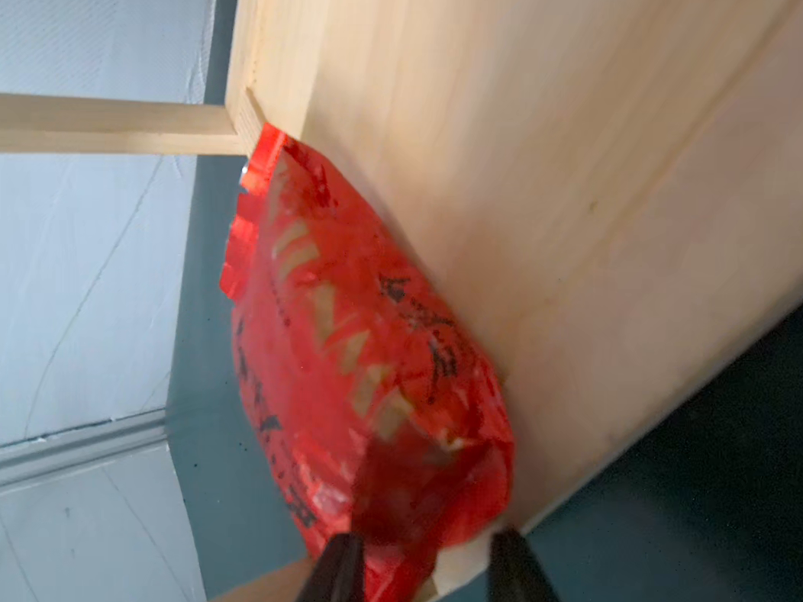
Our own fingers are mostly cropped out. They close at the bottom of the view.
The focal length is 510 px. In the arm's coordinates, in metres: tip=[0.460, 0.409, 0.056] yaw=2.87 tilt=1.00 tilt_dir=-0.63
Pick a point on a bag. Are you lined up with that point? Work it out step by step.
Bag: at (369, 387)
Where the gripper would land, going straight down: (410, 570)
Gap right in the picture: about -0.002 m
Gap up in the picture: about 0.034 m
Picture right, in the arm's axes = (cos(yaw), sin(yaw)) = (cos(2.87), sin(2.87)) = (-0.963, 0.268)
Picture up, in the arm's axes = (-sin(yaw), cos(yaw)) = (-0.268, -0.963)
Move = gap right * picture right + gap up * picture up = -0.002 * (-0.963, 0.268) + 0.034 * (-0.268, -0.963) = (-0.007, -0.033) m
Target = tip + move = (0.460, 0.409) + (-0.007, -0.033) = (0.453, 0.376) m
Distance to move = sqrt((-0.007)^2 + (-0.033)^2) = 0.034 m
Lined up (within 0.02 m)? 0.034 >= 0.02, so no
